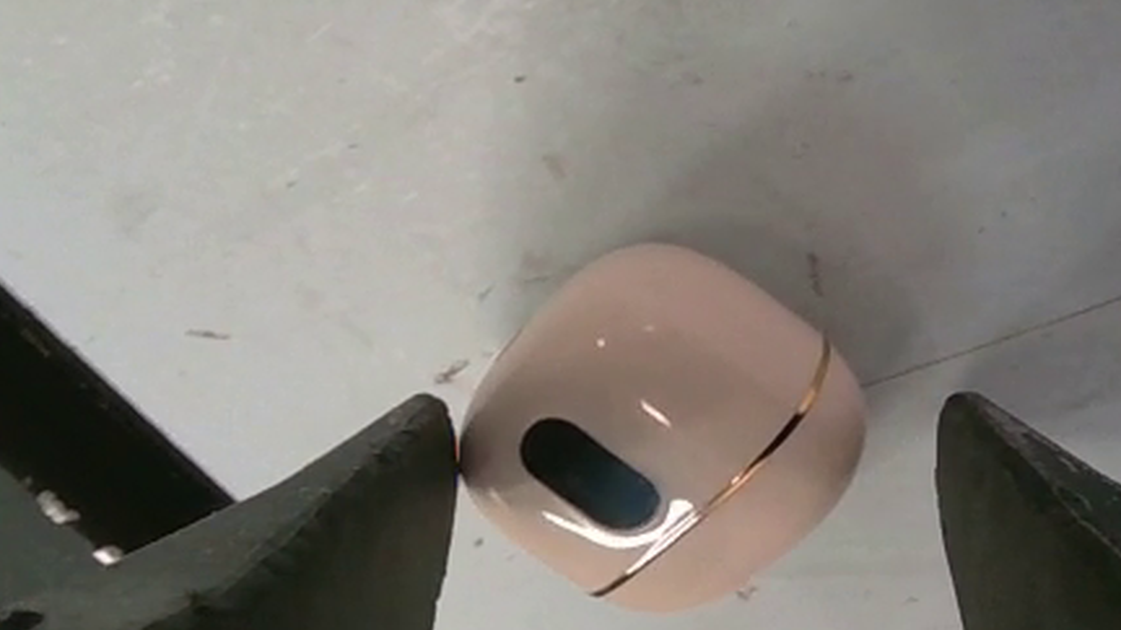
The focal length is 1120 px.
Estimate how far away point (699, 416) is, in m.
0.130
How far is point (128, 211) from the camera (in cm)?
16.1
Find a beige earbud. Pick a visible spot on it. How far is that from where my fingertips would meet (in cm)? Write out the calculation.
Where the fingertips would meet: pixel (691, 416), depth ≈ 14.9 cm
Beige earbud: pixel (660, 447), depth ≈ 13.1 cm
Ahead = object depth − fingertip depth = 13.1 − 14.9 = -1.8 cm
Right of the fingertips ≈ -0.4 cm
Down from the fingertips ≈ 0.1 cm
Total distance = √(ahead² + right² + down²) = √((-1.8)² + (-0.4)² + 0.1²) = 1.8 cm
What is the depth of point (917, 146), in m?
0.131
